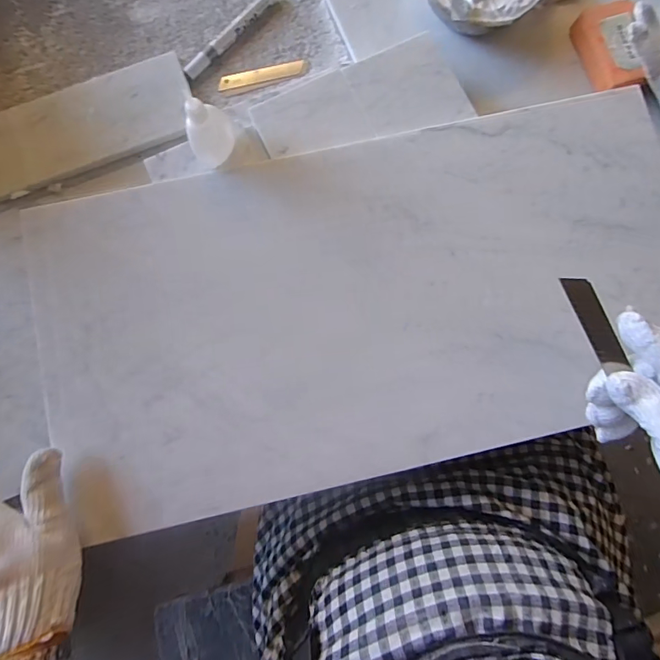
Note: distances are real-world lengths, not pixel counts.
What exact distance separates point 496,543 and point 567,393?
0.147m

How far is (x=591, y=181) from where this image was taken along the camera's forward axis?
39.0cm

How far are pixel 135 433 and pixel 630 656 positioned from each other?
432 millimetres

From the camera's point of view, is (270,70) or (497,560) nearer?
(497,560)

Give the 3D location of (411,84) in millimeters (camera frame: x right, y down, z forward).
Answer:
(83, -248, 410)

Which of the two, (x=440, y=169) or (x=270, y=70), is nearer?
(x=440, y=169)

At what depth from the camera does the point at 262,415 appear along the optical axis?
39.0 centimetres

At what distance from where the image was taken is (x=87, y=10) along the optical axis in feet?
1.570

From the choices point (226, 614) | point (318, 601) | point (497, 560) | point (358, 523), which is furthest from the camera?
point (226, 614)

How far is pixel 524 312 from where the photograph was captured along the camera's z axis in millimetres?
385

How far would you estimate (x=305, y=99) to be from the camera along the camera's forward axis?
403 millimetres

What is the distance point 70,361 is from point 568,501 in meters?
0.498

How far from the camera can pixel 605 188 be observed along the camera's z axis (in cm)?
38.8

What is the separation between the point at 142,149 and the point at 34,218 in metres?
0.130

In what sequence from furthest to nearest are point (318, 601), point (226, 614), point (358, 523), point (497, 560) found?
point (226, 614) > point (358, 523) > point (318, 601) > point (497, 560)

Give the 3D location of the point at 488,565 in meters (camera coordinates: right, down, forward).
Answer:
(0.133, 0.195, 0.367)

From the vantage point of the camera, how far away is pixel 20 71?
0.476 m

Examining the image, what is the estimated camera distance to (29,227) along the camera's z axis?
1.310 ft

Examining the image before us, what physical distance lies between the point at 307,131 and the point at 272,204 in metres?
0.083

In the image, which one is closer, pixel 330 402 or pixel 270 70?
pixel 330 402

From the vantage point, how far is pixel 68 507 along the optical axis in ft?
1.226

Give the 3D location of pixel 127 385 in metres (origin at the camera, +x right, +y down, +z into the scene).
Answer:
(-0.179, 0.048, 0.392)

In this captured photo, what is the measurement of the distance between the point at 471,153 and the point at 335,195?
0.444ft
